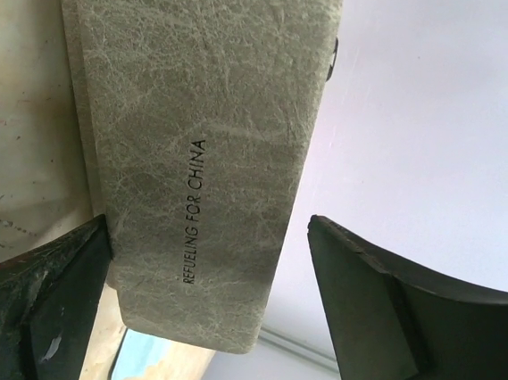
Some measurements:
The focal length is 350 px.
what is distance of the light-blue cloth at column 142, row 351 to the camera Answer: 290 mm
What direction, left or right, puts the gripper in line with the light-blue cloth at column 142, row 351? Answer: left
